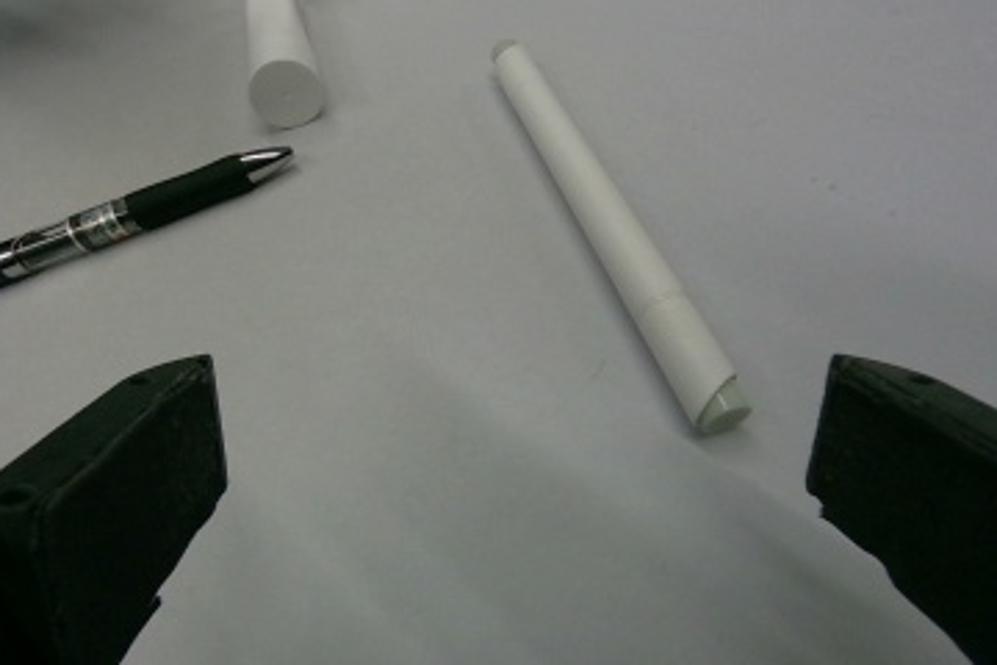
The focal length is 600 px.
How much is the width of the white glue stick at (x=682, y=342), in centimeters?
1.2 cm

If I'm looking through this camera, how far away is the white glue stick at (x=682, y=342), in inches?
4.9 in

